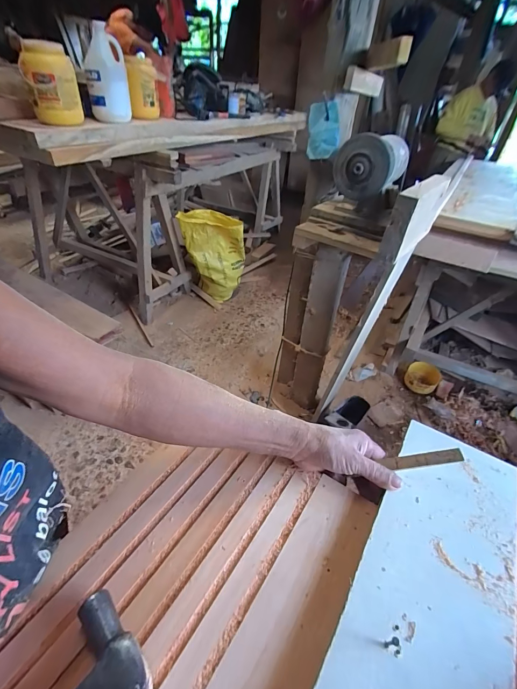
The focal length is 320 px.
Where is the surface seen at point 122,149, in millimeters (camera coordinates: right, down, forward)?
(-531, -759, 1254)

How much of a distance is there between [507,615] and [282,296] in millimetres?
1995

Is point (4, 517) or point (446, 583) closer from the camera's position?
point (4, 517)

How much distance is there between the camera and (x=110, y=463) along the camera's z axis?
3.993 ft

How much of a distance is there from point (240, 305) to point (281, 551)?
1847mm

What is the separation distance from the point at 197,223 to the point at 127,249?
3.062 feet

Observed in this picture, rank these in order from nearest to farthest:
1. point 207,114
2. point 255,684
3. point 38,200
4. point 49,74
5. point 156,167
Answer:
point 255,684 < point 49,74 < point 156,167 < point 207,114 < point 38,200

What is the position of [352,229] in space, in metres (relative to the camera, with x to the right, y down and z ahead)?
(0.274, -0.339, 0.962)

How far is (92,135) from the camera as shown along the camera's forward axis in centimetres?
116.1

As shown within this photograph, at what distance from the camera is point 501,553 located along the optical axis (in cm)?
33.9

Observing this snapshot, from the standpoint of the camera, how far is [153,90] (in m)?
1.37

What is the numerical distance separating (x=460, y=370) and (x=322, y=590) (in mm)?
1853

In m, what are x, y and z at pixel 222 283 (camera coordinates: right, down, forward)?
(-0.230, -0.390, 2.052)

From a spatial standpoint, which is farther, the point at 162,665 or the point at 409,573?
the point at 409,573

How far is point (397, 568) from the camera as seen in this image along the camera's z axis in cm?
32.2

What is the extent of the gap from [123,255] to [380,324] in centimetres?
182.3

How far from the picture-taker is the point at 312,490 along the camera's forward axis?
0.40m

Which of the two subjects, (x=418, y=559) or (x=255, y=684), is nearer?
(x=255, y=684)

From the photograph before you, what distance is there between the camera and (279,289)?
7.415 feet

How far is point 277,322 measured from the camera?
203.0cm

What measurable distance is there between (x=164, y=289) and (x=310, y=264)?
3.249ft

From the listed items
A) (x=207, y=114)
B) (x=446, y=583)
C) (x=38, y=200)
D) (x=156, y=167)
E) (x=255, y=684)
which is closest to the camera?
(x=255, y=684)

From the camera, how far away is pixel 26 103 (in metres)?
1.16
